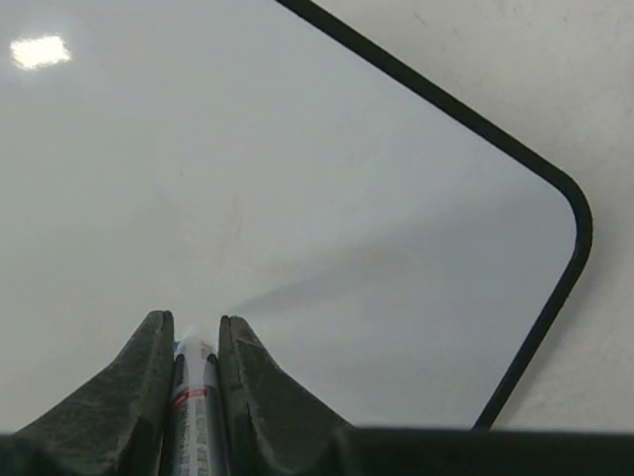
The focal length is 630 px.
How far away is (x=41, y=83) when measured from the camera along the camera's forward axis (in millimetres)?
171

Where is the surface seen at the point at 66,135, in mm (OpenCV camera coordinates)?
(-73, -30, 175)

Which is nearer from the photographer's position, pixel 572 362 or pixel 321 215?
pixel 321 215

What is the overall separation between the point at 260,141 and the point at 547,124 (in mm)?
140

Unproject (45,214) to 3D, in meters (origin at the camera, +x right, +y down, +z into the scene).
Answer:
(-0.080, -0.007, 0.175)

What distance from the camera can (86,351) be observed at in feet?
0.607

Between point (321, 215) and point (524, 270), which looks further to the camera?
point (524, 270)

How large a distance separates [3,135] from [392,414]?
6.17 inches

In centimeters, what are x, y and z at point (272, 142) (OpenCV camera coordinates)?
(-1.5, -2.9, 19.7)

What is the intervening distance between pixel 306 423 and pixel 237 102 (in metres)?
0.129

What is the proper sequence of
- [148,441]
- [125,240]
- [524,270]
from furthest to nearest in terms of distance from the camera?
[524,270] → [125,240] → [148,441]

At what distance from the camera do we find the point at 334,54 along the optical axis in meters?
0.199

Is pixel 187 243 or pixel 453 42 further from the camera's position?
pixel 453 42

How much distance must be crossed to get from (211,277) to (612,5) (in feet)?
0.680

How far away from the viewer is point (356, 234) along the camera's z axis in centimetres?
21.3

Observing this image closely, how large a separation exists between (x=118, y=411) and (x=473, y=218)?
0.168 meters

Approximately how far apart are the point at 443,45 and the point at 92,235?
195 mm

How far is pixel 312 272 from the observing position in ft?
0.687

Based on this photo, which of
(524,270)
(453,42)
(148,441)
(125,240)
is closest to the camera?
(148,441)

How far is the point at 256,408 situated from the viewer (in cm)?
8.7

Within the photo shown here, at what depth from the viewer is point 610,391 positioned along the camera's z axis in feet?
0.811

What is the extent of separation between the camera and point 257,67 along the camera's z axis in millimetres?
192

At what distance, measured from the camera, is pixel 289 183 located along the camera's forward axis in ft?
0.660
